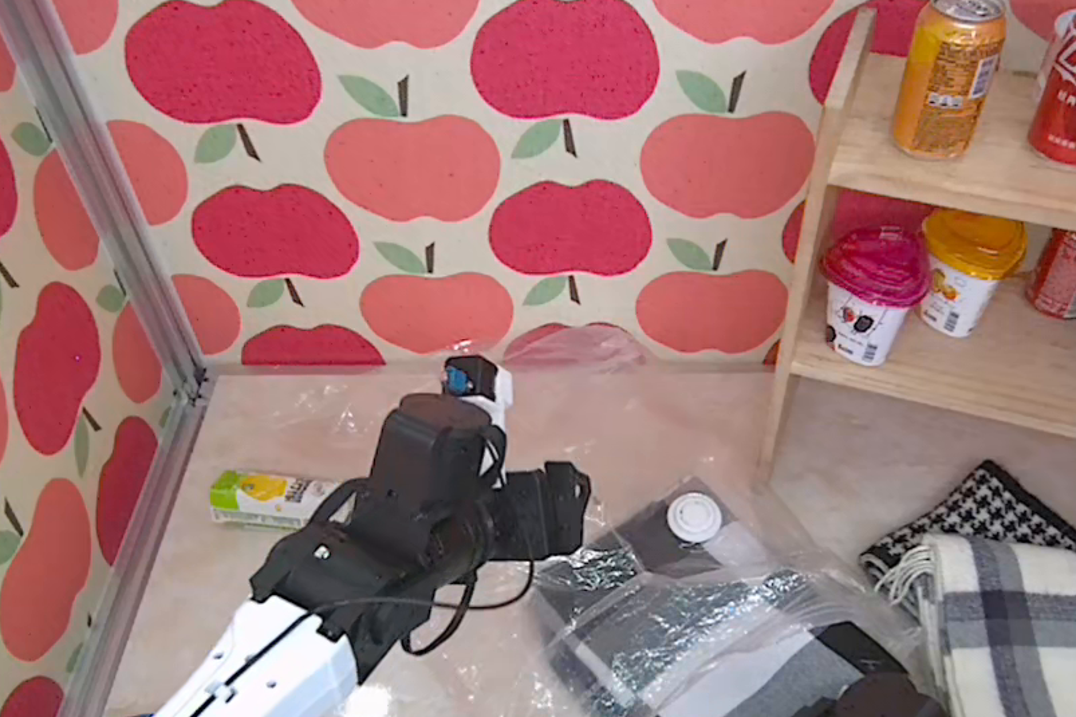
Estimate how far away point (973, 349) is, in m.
0.960
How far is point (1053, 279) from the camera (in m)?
0.944
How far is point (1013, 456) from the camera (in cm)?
115.2
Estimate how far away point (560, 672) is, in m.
0.954
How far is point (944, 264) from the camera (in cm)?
90.2
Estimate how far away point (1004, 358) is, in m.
0.954
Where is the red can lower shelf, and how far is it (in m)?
(1067, 274), 0.930 m
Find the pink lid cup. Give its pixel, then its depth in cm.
(871, 274), 86.8 cm
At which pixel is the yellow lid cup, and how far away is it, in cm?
(968, 253), 89.5 cm
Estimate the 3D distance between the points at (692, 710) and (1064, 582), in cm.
37.0
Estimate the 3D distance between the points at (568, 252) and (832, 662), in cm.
55.2
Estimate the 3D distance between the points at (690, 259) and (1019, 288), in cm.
36.2
